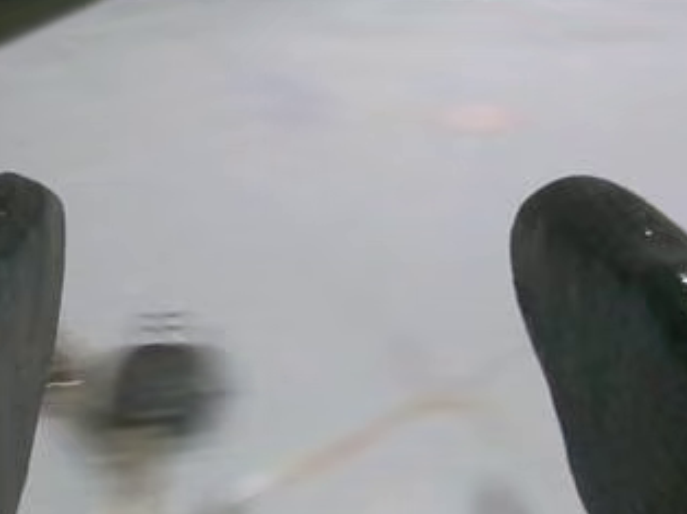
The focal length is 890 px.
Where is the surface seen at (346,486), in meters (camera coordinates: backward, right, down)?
(-0.225, 0.000, 0.056)

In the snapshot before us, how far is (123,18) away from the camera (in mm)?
757

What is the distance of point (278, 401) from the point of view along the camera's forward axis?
25.4 centimetres

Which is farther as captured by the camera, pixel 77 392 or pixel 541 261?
pixel 77 392

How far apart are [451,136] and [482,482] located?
25.8 centimetres

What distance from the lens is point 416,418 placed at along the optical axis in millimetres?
249

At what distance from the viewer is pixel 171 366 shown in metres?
0.244

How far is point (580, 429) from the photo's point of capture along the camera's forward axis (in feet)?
0.304

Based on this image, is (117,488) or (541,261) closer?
(541,261)

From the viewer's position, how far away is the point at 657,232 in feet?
0.280

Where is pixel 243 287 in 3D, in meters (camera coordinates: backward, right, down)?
(-0.312, -0.036, 0.011)

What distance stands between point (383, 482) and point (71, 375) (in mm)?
97

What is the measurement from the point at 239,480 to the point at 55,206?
0.458ft

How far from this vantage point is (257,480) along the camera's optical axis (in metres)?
0.226

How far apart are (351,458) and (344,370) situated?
0.038 m

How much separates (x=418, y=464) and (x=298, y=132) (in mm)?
266

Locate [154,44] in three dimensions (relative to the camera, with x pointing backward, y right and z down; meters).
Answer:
(-0.667, -0.147, -0.165)

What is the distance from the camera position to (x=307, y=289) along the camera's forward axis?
311 millimetres

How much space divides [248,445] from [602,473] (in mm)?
160

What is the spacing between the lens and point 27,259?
8.1 cm
